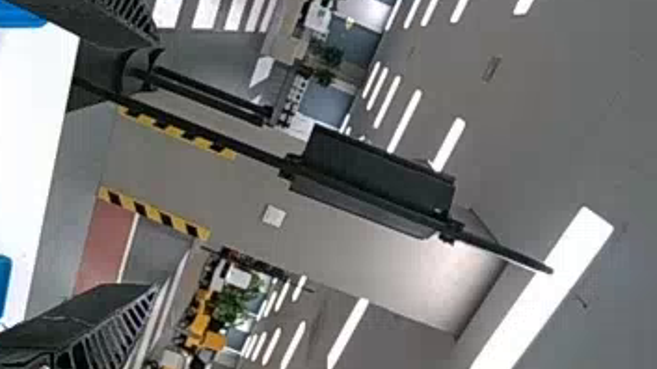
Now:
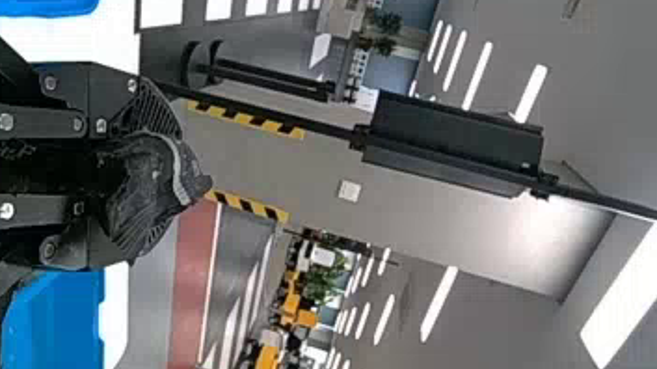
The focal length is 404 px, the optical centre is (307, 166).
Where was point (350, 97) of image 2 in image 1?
[285, 121]
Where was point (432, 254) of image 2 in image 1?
[345, 285]
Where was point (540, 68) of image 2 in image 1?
[459, 121]
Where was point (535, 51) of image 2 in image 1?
[457, 103]
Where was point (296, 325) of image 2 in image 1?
[202, 347]
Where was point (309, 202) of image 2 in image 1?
[232, 223]
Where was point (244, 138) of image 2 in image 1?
[173, 151]
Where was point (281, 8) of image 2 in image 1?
[229, 26]
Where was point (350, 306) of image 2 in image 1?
[261, 331]
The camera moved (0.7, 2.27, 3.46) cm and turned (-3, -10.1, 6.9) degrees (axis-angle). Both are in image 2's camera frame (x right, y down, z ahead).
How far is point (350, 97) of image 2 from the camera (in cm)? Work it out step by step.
Match in image 1: (285, 121)
Lens distortion: small
With the camera's turn undone = (285, 121) rotated by (3, 10.1, -6.9) degrees = (350, 98)
Shift in y = 98 - 97 = 1 px, too small to triangulate
Estimated depth ≈ 1167.9 cm
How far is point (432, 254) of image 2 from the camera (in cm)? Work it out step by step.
Match in image 1: (345, 285)
Lens distortion: small
With the camera's turn undone = (345, 285) rotated by (3, 10.1, -6.9) degrees = (431, 256)
Shift in y = 256 - 254 = 2 px, too small to triangulate
Estimated depth ≈ 264.3 cm
